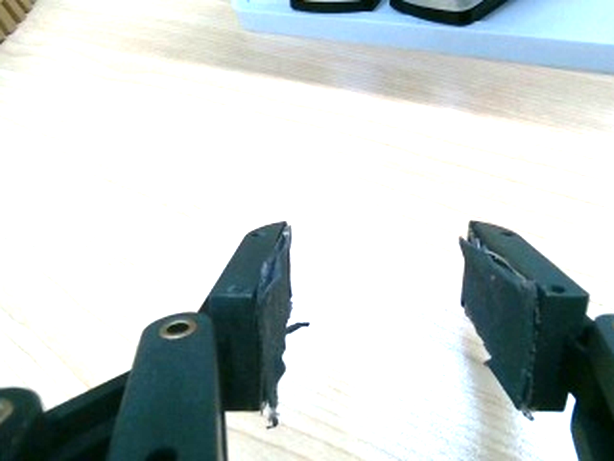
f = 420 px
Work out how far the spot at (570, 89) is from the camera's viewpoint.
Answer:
The spot at (570, 89) sits about 0.160 metres away.
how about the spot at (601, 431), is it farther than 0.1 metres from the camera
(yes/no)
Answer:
no
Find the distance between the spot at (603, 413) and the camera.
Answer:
Maybe 0.059 metres.
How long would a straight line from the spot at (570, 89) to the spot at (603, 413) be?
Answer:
Roughly 0.146 metres in a straight line.
